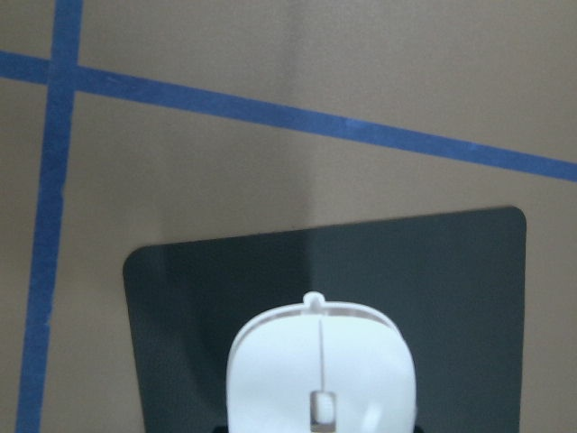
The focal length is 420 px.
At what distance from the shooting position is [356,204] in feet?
0.656

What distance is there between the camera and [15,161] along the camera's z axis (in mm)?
163

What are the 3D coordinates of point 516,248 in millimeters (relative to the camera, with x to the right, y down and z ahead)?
(123, 16, 225)

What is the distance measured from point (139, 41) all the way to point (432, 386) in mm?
220

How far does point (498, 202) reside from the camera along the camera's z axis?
8.58 inches

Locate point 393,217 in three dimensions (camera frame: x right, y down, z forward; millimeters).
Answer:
(52, 0, 205)

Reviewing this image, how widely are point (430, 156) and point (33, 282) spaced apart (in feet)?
0.612

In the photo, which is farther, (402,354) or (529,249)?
(529,249)

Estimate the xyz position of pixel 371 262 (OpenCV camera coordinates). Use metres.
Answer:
(0.041, 0.022, 0.206)

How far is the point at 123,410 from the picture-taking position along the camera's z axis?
187 mm

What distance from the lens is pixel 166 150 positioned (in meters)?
0.176

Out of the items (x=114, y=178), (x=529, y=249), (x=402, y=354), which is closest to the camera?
(x=402, y=354)

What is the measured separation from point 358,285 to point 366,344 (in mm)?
81

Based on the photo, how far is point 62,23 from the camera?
0.161m

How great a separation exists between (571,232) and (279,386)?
0.198m

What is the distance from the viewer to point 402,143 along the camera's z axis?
0.201 m

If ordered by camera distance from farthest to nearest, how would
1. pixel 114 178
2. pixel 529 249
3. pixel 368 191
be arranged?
1. pixel 529 249
2. pixel 368 191
3. pixel 114 178

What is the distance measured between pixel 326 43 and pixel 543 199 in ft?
0.470

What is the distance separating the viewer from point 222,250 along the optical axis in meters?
0.188

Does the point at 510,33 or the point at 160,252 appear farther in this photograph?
the point at 510,33

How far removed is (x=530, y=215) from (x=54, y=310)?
0.237 m

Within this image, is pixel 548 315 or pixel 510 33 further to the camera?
pixel 548 315

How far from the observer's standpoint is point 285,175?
0.190 m
